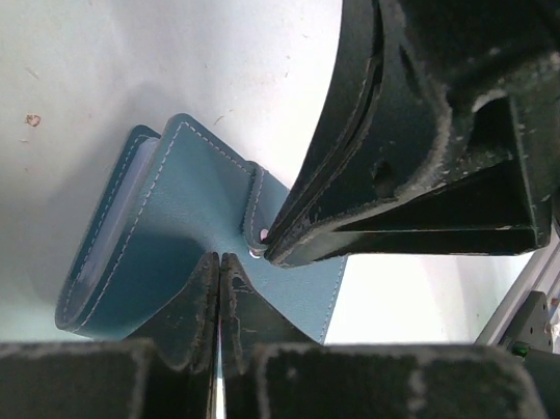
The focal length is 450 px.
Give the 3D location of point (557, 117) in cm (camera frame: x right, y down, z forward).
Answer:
(3.3, -1.1, 5.8)

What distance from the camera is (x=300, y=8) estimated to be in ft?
0.720

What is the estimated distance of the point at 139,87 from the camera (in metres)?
0.156

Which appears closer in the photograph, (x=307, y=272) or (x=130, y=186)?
(x=130, y=186)

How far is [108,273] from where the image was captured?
125mm

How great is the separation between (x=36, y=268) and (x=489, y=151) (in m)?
0.124

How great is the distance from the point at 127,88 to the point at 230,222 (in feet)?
0.196

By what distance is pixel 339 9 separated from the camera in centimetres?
24.3

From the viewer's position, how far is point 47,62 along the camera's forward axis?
0.132m

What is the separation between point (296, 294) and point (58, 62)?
0.120m

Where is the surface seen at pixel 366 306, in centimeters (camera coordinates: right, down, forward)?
(4.7, 5.5, 25.9)

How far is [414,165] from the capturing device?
75 mm

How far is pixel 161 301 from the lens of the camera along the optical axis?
13.6 cm

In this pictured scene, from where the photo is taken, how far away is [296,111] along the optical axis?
21.7cm

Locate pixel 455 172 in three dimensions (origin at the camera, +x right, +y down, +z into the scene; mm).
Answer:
(31, -7, 83)

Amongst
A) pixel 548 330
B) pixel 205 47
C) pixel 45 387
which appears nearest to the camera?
pixel 45 387

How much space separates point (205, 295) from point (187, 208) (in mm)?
46

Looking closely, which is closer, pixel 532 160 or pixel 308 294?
pixel 532 160

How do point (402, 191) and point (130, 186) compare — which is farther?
point (130, 186)

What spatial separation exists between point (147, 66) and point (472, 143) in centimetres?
12.0

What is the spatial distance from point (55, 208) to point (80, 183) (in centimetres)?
1.2

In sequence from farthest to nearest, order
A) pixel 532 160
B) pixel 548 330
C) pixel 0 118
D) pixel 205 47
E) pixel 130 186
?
1. pixel 548 330
2. pixel 205 47
3. pixel 130 186
4. pixel 0 118
5. pixel 532 160

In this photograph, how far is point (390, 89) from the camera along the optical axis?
76 millimetres
